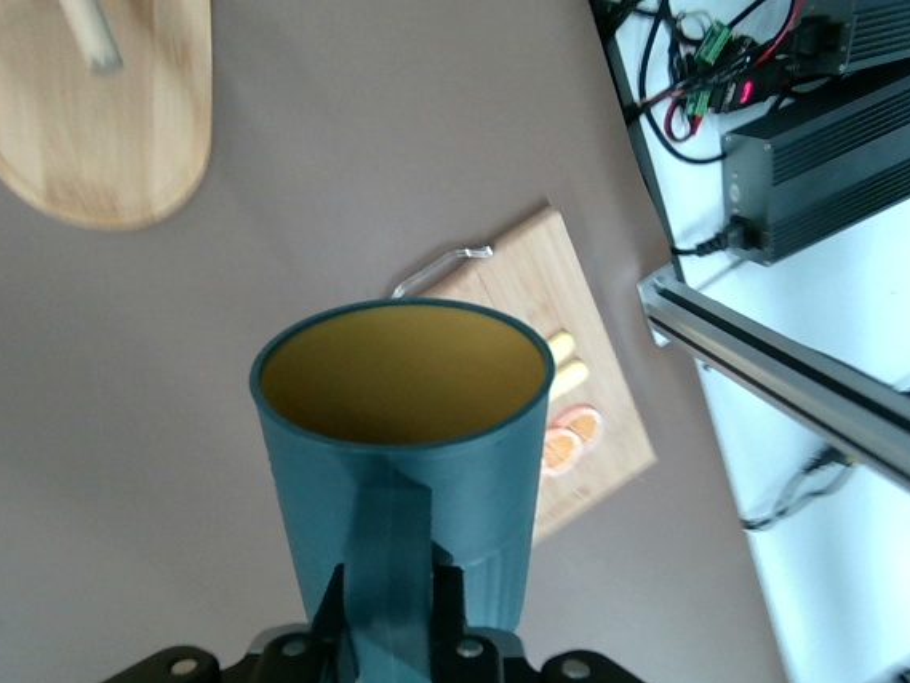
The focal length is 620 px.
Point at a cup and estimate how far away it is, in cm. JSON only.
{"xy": [403, 408], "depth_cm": 19.7}
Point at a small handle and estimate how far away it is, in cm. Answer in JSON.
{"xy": [439, 267], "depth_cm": 50.9}
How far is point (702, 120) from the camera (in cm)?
54.0
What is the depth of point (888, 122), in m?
0.539
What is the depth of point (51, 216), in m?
0.404
